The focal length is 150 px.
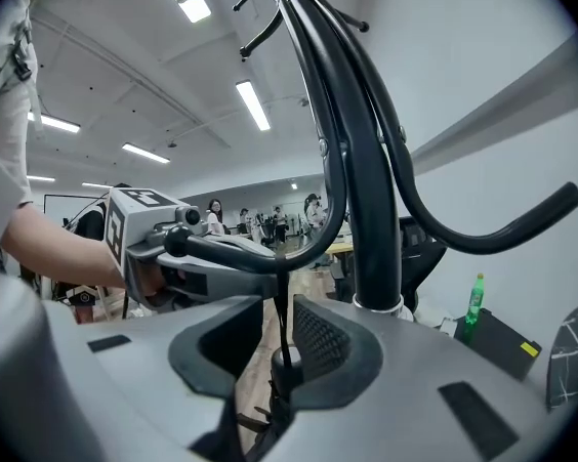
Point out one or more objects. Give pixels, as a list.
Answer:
- umbrella (283, 362)
- thin strap (278, 293)

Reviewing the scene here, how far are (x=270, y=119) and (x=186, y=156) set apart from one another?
290.8 cm

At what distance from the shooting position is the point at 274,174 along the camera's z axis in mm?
3883

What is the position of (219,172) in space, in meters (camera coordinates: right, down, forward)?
(-1.951, -1.646, 3.940)

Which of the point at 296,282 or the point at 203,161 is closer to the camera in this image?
the point at 296,282

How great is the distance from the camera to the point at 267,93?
2.041 metres

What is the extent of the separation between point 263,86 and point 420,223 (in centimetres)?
295.5

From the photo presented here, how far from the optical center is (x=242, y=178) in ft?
12.960

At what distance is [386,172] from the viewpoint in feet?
0.280

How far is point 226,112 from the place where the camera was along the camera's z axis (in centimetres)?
259.5

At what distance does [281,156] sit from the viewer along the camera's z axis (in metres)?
3.773

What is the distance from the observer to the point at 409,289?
2.485ft

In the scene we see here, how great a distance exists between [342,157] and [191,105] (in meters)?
3.646

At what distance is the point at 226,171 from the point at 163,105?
228.2 centimetres

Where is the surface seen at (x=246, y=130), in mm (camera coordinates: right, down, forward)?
(-1038, -2490, 3304)

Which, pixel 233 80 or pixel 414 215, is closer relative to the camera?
pixel 414 215

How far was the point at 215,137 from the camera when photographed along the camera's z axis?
3290mm

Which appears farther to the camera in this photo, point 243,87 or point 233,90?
point 233,90
